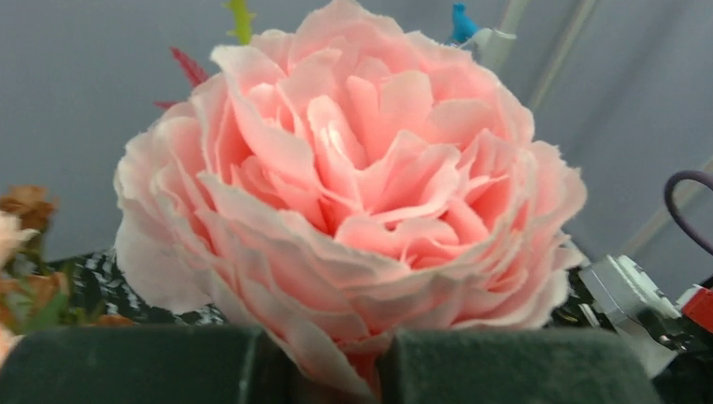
(1) Would you say pixel (53,7) sits under 100 cm away from the camera?
[A] No [B] Yes
Solution: B
(2) Give the depth of pixel (689,240) relative to the camera.
[A] 165.6 cm [B] 76.2 cm
Solution: B
(3) Pixel (105,154) and pixel (344,106): which is further from the camera?
[A] pixel (105,154) [B] pixel (344,106)
Solution: A
(4) In terms of distance from the camera, does pixel (338,86) exceed pixel (21,146)?
[A] No [B] Yes
Solution: A
(5) Is the separation between pixel (636,236) and the camera under 200 cm?
[A] Yes [B] No
Solution: A
